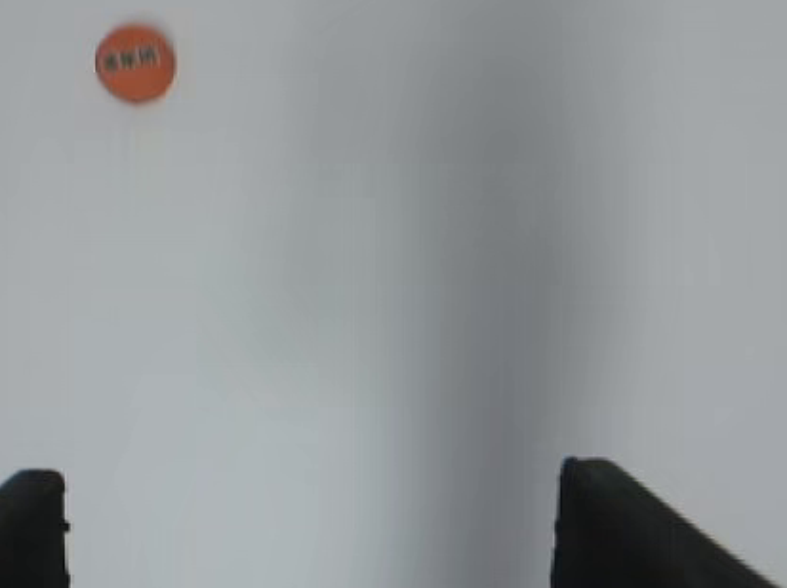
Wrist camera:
the cap horizontal side vs hand: left
wrist image vertical delta from the tool axis to the cap: 0.7 inches up
